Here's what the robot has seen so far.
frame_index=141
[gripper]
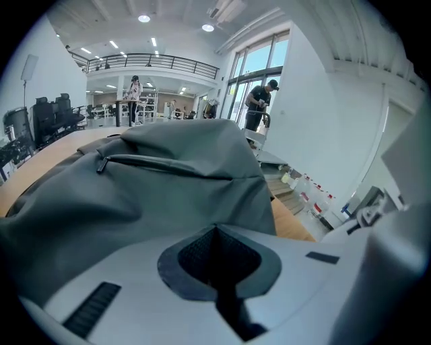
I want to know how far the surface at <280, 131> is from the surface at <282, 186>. 1.40 metres
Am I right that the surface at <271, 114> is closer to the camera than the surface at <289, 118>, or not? no
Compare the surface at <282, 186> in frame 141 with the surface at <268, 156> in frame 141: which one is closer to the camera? the surface at <282, 186> in frame 141
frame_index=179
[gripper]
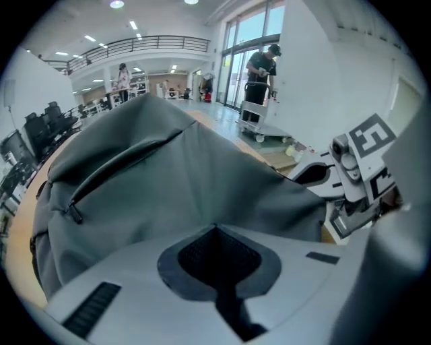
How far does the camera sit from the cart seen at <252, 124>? 1.56 metres
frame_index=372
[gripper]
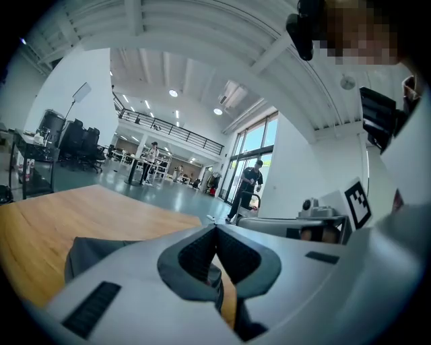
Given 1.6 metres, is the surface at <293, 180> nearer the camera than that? no
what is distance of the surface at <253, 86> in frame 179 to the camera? 1.25 metres
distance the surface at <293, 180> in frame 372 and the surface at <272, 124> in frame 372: 2.89 metres
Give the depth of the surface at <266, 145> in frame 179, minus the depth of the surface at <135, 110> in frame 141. -0.67 metres
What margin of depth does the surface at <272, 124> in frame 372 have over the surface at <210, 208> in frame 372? 0.54 metres
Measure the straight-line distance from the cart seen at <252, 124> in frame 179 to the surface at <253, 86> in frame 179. 0.64 metres
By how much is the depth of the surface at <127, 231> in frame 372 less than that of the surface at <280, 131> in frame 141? 1.67 metres
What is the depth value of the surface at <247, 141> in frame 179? 1.55 metres
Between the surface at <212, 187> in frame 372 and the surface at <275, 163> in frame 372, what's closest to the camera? the surface at <275, 163> in frame 372
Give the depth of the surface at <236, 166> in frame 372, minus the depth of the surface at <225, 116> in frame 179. 2.73 metres
